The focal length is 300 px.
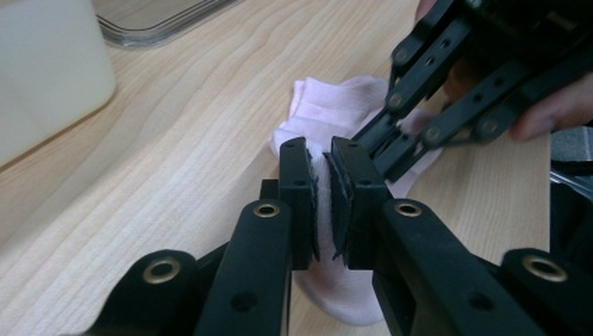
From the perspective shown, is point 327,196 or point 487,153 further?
point 487,153

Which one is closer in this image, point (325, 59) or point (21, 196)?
point (21, 196)

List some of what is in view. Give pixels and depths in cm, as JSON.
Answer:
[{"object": "sock", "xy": [329, 105], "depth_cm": 20.6}]

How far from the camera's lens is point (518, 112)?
12.7cm

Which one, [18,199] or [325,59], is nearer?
[18,199]

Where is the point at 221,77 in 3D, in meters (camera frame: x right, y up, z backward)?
(-0.053, 0.064, -0.216)

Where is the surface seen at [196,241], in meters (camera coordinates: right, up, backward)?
(-0.048, -0.035, -0.145)

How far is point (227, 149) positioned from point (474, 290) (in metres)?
0.151

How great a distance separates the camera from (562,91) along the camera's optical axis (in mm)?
132

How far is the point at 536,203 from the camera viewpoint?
19.1cm

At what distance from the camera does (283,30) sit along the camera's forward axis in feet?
0.865

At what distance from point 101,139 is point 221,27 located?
138mm

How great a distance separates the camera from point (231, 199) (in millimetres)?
161

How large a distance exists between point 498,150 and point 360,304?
163 mm

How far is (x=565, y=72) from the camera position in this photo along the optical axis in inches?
4.73

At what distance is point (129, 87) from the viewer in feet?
0.645

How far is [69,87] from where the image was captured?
0.155 m

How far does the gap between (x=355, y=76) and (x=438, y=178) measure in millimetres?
102
